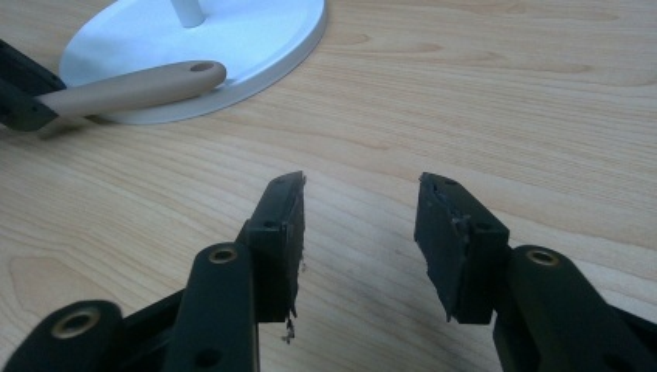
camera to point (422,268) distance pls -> The depth is 13.6cm.
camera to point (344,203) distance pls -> The depth is 15.9cm.
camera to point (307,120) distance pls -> The depth is 19.6cm.
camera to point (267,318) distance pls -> The depth is 8.0cm.
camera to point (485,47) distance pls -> The depth is 21.4cm.
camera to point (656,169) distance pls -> The depth is 14.7cm.
